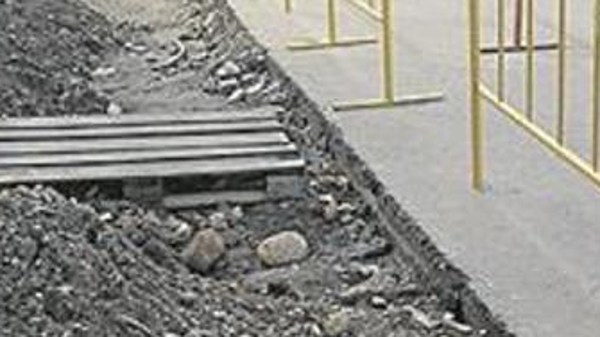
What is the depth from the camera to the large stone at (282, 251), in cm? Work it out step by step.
Edges: (256, 254), (308, 243)
Physical size across the view ≈ 20.6 cm
Size in the image = sqrt((308 - 256)^2 + (254 - 243)^2) = 53 px
Focal length ≈ 1500 px
Distance = focal length * physical size / size in the image = 1500 * 20.6 / 53 = 583.0 cm
